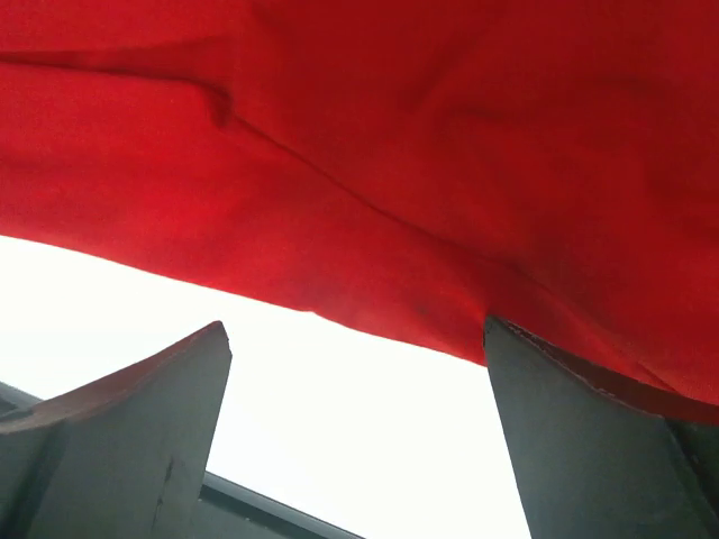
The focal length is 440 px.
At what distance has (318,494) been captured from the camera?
280 millimetres

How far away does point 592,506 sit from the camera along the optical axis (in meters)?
0.081

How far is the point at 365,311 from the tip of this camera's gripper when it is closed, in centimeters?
3.1

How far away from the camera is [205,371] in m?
0.124

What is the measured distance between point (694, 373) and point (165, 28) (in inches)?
8.70

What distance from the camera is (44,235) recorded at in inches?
9.03

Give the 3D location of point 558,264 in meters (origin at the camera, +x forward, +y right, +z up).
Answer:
(0.149, 0.068, 0.004)

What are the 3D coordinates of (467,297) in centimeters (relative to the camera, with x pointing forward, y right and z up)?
(16.1, 3.9, -0.8)

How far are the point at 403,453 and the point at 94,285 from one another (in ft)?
0.654

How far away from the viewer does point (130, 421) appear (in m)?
0.085

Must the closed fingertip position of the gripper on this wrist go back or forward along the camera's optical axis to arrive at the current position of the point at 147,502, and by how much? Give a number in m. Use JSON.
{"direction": "back", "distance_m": 0.058}

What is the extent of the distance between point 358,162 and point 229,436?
20.7cm

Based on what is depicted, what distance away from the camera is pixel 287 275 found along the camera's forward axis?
186 mm

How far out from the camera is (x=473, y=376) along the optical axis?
0.636 feet

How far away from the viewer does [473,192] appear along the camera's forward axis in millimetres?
150

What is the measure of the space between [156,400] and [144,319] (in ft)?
0.578

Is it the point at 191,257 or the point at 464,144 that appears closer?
the point at 464,144

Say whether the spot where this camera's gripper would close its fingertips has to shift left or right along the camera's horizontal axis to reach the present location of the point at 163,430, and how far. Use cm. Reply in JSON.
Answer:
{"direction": "left", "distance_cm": 4.3}

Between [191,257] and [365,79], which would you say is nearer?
[365,79]

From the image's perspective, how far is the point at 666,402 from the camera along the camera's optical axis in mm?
75

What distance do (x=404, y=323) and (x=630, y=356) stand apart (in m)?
0.081

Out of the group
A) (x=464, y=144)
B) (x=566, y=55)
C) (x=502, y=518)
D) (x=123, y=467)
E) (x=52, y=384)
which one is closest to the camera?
(x=123, y=467)

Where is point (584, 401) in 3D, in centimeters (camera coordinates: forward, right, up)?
(8.3, 4.3, -2.4)

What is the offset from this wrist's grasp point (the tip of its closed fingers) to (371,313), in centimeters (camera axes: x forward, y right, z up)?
(3.1, 0.6, 0.2)

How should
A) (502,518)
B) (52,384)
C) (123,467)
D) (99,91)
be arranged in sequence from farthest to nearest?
1. (52,384)
2. (502,518)
3. (99,91)
4. (123,467)

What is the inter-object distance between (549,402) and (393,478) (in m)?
0.174

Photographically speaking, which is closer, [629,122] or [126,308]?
[629,122]
